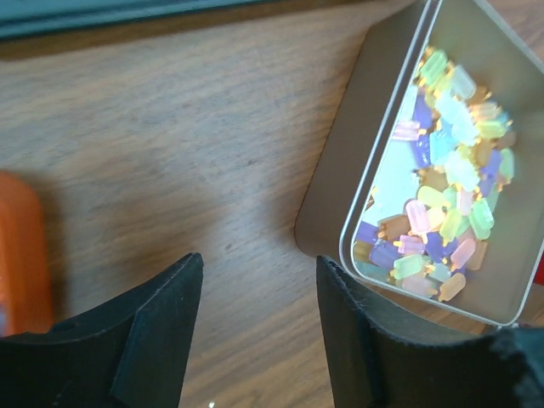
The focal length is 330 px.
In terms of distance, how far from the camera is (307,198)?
0.224 meters

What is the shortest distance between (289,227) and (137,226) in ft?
0.313

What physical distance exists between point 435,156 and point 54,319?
28.0cm

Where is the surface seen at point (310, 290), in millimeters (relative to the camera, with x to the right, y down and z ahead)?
(24, 60, 238)

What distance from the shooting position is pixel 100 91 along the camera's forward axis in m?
0.169

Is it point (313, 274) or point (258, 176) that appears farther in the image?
point (313, 274)

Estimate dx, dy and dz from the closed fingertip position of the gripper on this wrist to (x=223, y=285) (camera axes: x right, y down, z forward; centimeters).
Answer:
(-2.6, 2.5, 6.1)

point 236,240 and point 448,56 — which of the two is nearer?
point 236,240

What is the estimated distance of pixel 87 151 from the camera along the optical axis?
17.0 cm

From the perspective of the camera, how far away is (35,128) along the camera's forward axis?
159 millimetres

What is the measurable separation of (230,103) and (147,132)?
0.051m

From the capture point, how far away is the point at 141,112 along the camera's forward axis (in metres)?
0.178

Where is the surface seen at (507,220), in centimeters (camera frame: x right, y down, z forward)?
(20.1, 1.2, 28.7)

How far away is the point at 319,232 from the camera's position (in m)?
0.200

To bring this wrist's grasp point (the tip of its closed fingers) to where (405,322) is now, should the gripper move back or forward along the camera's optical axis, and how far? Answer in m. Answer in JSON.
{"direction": "back", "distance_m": 0.072}

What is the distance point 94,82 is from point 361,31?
0.176 meters

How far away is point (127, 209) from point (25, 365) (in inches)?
5.71

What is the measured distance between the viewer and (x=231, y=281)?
21.1 cm

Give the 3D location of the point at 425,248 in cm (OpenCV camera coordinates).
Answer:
(12.1, 3.4, 26.9)

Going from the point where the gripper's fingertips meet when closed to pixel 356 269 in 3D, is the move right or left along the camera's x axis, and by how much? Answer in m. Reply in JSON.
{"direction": "right", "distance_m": 0.051}

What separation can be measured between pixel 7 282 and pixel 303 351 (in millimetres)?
186

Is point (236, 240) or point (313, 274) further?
point (313, 274)

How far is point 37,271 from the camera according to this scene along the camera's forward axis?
152 mm

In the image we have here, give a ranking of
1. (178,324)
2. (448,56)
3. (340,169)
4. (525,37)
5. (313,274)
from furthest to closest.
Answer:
(525,37), (448,56), (313,274), (340,169), (178,324)

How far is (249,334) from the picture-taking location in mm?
221

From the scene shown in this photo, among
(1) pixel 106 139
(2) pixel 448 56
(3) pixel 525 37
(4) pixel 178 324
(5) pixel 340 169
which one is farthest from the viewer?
(3) pixel 525 37

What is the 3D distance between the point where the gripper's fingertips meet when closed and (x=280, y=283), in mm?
84
